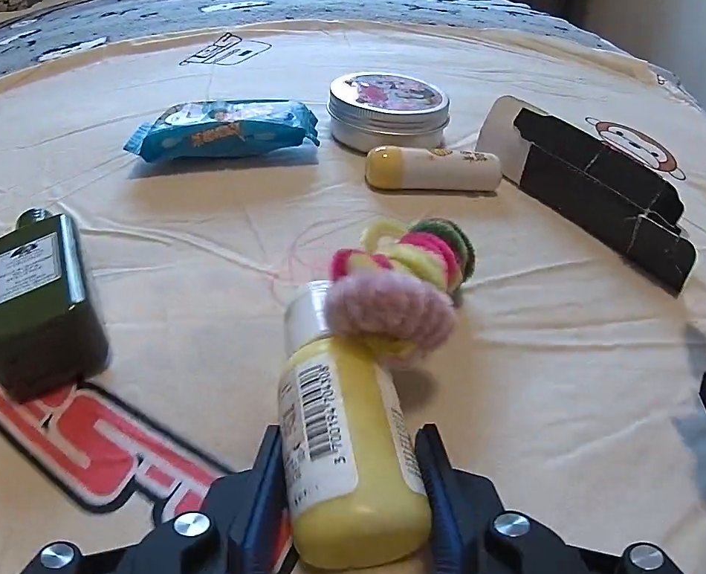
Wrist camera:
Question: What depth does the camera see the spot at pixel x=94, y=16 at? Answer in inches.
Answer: 23.0

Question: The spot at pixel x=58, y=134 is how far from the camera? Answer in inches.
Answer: 10.1

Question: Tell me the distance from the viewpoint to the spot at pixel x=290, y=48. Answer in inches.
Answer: 15.1

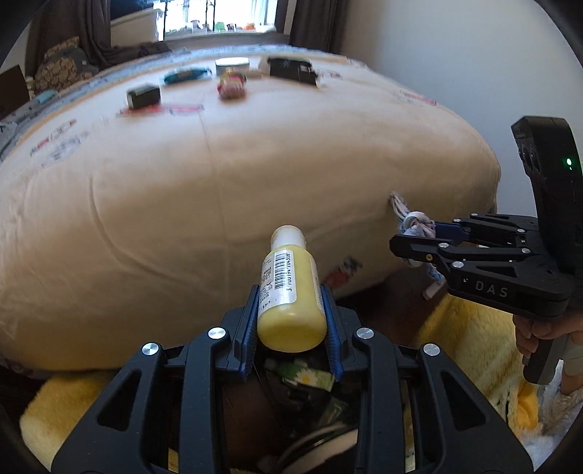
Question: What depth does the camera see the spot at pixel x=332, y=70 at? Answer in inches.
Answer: 19.0

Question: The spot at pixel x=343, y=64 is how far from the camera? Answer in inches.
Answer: 23.7

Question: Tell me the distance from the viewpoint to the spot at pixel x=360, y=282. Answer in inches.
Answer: 12.0

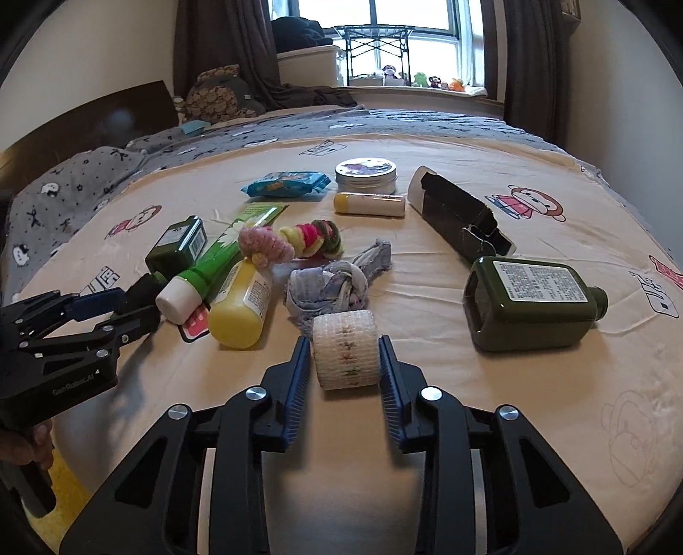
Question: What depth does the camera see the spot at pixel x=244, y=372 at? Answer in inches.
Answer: 5.0

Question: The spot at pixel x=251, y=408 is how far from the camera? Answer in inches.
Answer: 2.7

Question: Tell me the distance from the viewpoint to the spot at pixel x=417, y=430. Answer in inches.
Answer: 2.6

